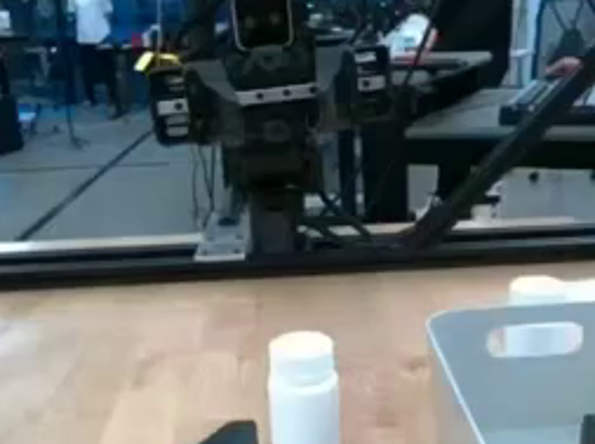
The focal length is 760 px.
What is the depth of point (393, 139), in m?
1.242
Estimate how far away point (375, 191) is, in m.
1.262
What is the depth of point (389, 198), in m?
1.276
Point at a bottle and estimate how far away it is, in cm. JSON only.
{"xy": [304, 379], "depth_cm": 41.9}
